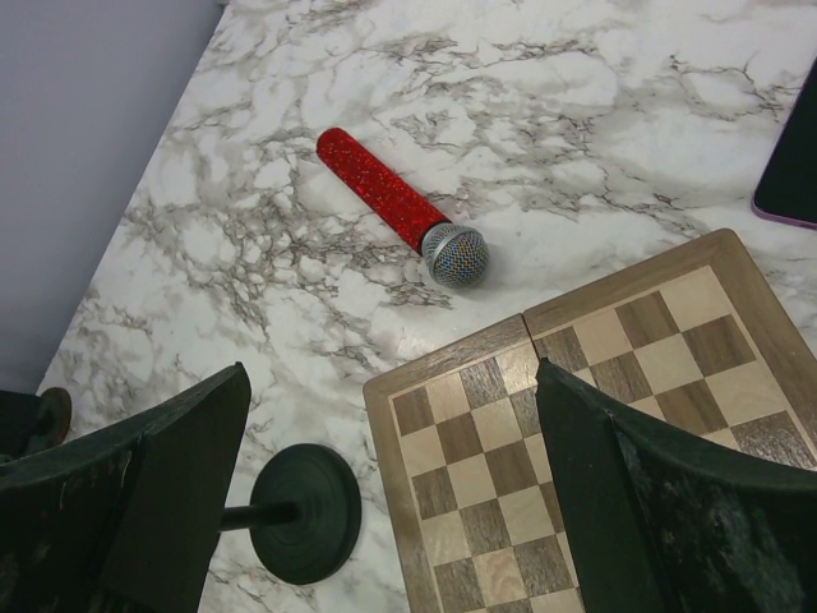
Lining my fingers up with the black round-based stand at pixel (301, 516) takes a sideways move of 8.3 cm left.
To line the gripper up with the red microphone at pixel (455, 249), it needs to move 4.0 cm right.
From the fingertips, the distance to the phone at pixel (784, 198) comes to 31.3 cm.
The forward distance from the fingertips along the approach axis to the black round-based stand at pixel (301, 516) is 5.3 cm.
Lining my fingers up with the chessboard at pixel (684, 335) takes a sideways move of 17.7 cm right.
The axial distance from the jaws to the red microphone at pixel (455, 249) is 19.6 cm.
Along where the gripper points, the separation between its tips and the chessboard at pixel (684, 335) is 10.5 cm.
